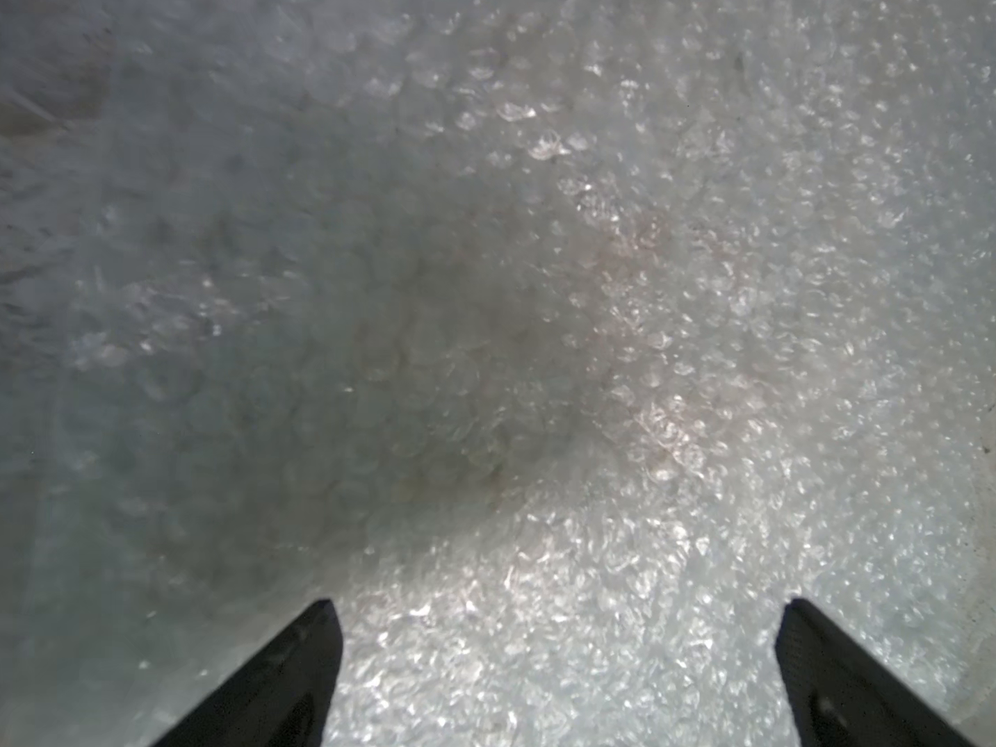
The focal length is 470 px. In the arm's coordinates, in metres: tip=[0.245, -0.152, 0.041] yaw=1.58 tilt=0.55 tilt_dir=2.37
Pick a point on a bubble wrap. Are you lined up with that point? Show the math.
Bubble wrap: at (561, 226)
Where the gripper would land: (511, 539)
Gap right in the picture ≈ 0.014 m
Gap up in the picture ≈ 0.078 m
Picture right, in the arm's axes = (cos(yaw), sin(yaw)) = (cos(1.58), sin(1.58)) = (-0.009, 1.000)
Picture up, in the arm's axes = (-sin(yaw), cos(yaw)) = (-1.000, -0.009)
Move = gap right × picture right + gap up × picture up = 0.014 × (-0.009, 1.000) + 0.078 × (-1.000, -0.009) = (-0.078, 0.013) m
New position = tip + move = (0.245, -0.152) + (-0.078, 0.013) = (0.167, -0.139) m
Distance to move = √((-0.078)² + 0.013²) = 0.079 m
Lined up (within 0.02 m)? 0.079 ≥ 0.02, so no
